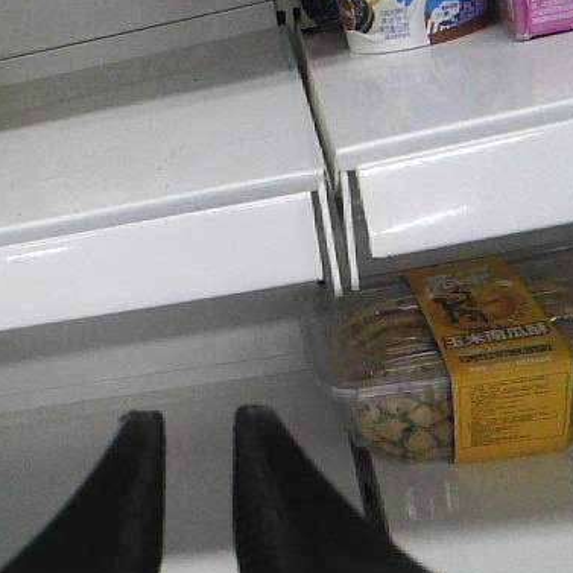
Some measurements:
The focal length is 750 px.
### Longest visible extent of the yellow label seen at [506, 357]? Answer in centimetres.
15 cm

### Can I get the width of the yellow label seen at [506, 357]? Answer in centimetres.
7 cm

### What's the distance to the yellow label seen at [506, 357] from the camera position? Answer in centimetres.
47 cm

